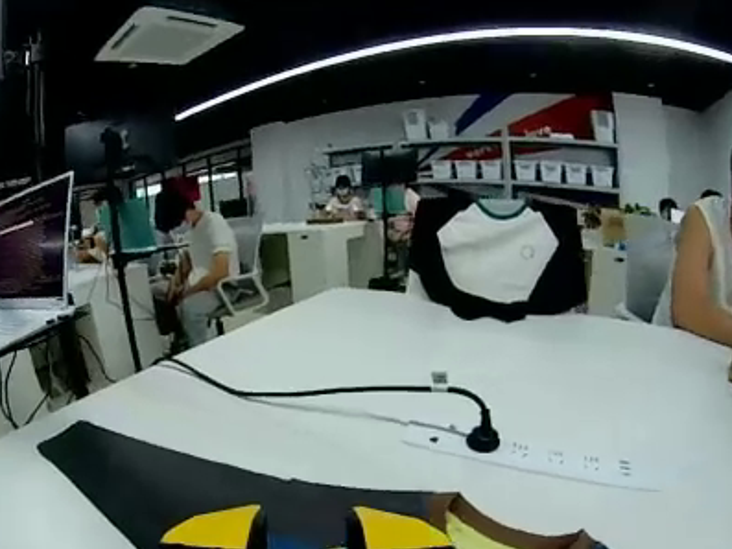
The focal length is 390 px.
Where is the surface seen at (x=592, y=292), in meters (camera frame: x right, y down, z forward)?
(1.567, 0.060, 2.357)

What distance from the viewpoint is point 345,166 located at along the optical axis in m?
5.81

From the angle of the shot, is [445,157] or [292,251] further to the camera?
[445,157]

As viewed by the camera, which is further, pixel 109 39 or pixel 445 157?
pixel 445 157

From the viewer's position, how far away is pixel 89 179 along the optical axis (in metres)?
1.53

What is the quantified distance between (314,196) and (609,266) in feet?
15.43

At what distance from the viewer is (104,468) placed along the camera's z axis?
1.007ft

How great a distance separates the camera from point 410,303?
94.7cm

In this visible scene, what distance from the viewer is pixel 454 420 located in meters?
0.42

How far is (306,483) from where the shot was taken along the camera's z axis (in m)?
0.31

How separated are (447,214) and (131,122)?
1.65 metres

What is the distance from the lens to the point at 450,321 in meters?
0.79

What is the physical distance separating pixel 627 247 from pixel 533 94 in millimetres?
4131

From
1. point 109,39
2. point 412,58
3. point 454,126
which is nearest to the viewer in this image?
point 109,39

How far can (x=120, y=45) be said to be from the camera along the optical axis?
2238 mm

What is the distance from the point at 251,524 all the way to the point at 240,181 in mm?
6882

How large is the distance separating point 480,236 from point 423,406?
645mm

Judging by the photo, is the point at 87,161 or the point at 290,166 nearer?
the point at 87,161

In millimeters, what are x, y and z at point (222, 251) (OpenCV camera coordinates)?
(-806, -145, 2101)

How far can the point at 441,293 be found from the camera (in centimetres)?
98.1

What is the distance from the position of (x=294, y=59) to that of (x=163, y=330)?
10.551 ft

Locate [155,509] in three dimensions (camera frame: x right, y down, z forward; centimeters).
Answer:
(-18.3, 20.6, 26.2)

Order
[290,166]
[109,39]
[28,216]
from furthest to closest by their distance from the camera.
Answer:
[290,166] → [109,39] → [28,216]
